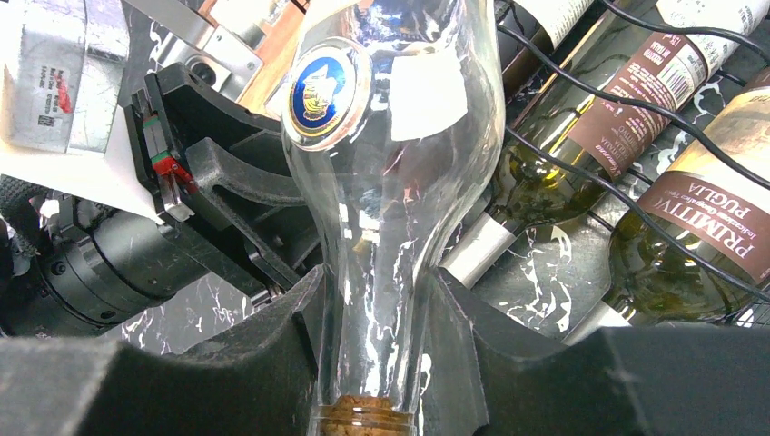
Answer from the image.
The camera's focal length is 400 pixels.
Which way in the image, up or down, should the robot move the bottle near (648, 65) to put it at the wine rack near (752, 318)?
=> down
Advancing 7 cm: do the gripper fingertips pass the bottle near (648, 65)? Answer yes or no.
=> no
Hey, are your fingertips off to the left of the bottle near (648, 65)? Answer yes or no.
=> yes
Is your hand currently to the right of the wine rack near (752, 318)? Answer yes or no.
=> no
